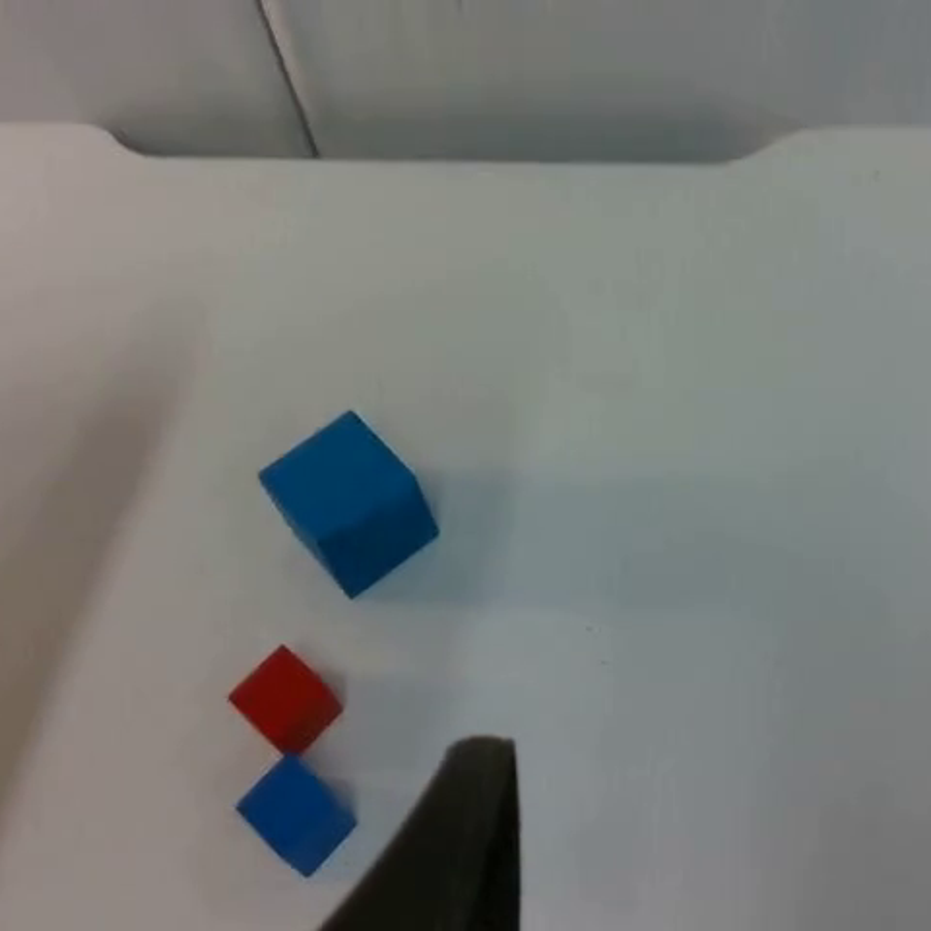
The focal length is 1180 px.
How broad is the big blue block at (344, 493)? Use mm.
Looks like 50 mm.
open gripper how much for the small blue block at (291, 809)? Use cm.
It measures about 3.9 cm.
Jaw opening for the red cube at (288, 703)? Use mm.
About 37 mm, judging by the image.
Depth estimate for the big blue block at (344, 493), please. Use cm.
I'd estimate 48.7 cm.
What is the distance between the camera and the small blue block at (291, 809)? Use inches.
17.3 in from the camera.
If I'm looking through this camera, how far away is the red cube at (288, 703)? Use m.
About 0.468 m from the camera.
